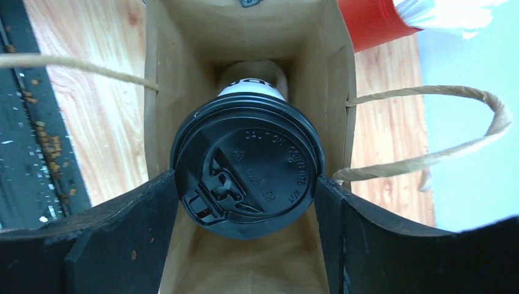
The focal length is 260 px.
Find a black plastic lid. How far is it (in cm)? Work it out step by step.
Pixel: (247, 154)
Opposite edges: (177, 185), (320, 141)
Size in pixels = sqrt((320 - 177)^2 + (185 - 141)^2) = 150 px
Actual size: about 7.9 cm
Depth = focal length * actual size / size in pixels = 260 * 7.9 / 150 = 13.7 cm
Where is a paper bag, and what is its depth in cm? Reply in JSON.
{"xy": [208, 33], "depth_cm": 22.8}
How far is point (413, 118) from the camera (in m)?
0.612
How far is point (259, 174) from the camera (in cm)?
13.7
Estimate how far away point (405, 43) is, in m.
0.582
